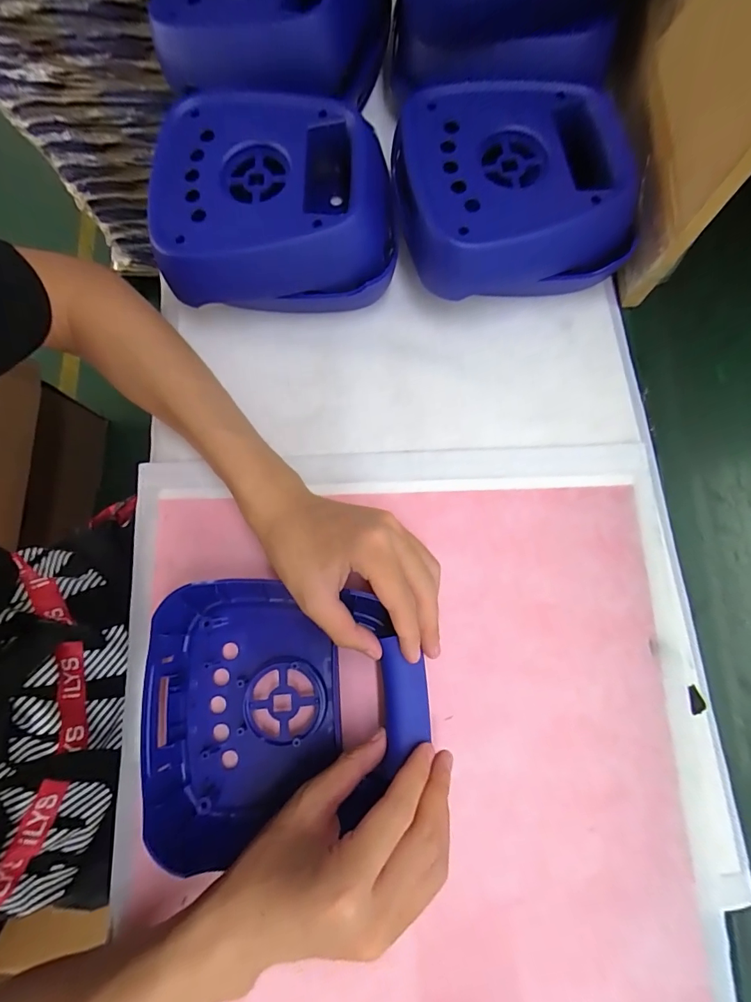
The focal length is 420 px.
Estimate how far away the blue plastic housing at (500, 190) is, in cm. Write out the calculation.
Edge pixels: (395, 190), (638, 190)
True span ≈ 19.8 cm
Apparent span = 638 - 395 = 243 px
Depth = focal length · true span / apparent span = 420 · 19.8 / 243 = 34.2 cm
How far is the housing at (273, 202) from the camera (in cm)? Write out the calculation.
Edge pixels: (148, 202), (392, 202)
True span ≈ 19.6 cm
Apparent span = 392 - 148 = 244 px
Depth = focal length · true span / apparent span = 420 · 19.6 / 244 = 33.7 cm
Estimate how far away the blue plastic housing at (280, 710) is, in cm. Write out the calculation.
Edge pixels: (224, 579), (224, 870)
True span ≈ 19.2 cm
Apparent span = 870 - 579 = 291 px
Depth = focal length · true span / apparent span = 420 · 19.2 / 291 = 27.7 cm
